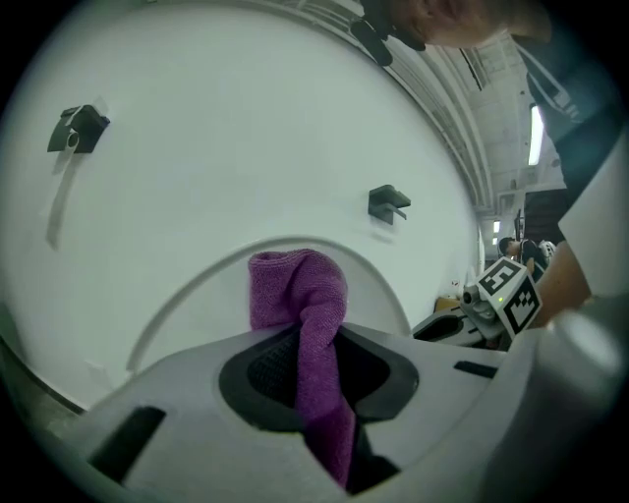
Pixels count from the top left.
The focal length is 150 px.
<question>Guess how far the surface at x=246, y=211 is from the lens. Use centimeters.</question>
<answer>34.3 centimeters</answer>
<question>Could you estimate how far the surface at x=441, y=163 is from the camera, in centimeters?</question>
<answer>114.5 centimeters</answer>
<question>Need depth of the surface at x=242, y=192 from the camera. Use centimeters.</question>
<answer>33.7 centimeters</answer>
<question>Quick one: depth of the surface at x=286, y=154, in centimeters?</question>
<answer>39.1 centimeters</answer>
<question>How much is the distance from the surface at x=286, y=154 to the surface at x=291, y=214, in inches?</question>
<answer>7.3 inches</answer>
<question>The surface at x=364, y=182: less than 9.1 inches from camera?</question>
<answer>no</answer>
